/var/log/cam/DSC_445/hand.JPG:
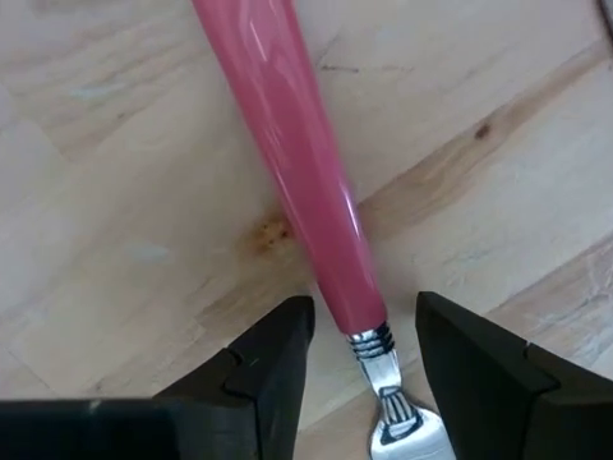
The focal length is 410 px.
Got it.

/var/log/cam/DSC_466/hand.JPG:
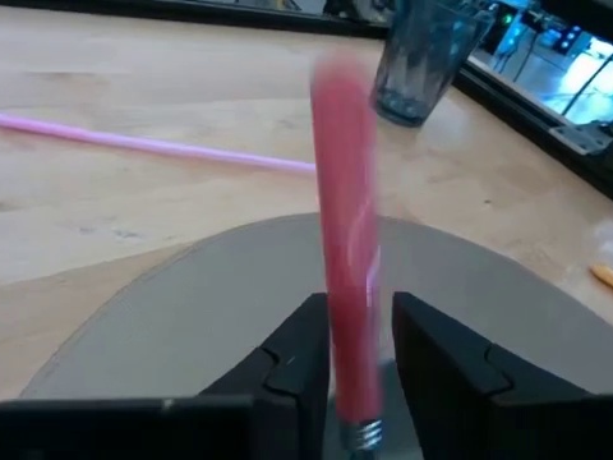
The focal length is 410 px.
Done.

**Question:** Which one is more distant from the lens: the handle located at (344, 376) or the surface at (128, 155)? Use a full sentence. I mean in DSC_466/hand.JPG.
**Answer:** Of the handle located at (344, 376) and the surface at (128, 155), the one farther from the camera is the surface at (128, 155).

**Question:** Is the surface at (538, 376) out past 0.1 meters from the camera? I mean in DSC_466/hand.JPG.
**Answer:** no

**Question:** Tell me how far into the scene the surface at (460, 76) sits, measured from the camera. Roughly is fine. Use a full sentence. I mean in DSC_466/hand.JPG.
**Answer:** The surface at (460, 76) has a depth from the camera of 0.56 meters.

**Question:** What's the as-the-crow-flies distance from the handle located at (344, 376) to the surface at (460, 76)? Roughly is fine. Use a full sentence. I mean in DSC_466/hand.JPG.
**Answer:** From the handle located at (344, 376) to the surface at (460, 76) it is 0.56 meters.

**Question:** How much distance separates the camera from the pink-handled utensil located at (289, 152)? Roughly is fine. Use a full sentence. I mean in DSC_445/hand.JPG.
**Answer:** The pink-handled utensil located at (289, 152) is at a depth of 0.08 meters.

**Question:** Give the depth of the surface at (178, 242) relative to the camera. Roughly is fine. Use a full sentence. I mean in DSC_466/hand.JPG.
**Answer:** The distance from the camera to the surface at (178, 242) is 0.23 meters.

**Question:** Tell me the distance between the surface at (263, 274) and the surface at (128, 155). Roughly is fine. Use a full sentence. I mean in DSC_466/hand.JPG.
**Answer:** In the real scene, the surface at (263, 274) and the surface at (128, 155) are separated by 0.12 meters, point to point.

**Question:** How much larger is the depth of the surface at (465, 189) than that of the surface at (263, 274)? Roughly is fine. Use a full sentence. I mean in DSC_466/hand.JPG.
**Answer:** Along the optical axis, the surface at (465, 189) is offset behind the surface at (263, 274) by 0.14 meters.

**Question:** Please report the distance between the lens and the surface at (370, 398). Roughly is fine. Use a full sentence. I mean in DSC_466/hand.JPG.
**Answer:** The depth at the surface at (370, 398) is 0.10 meters.

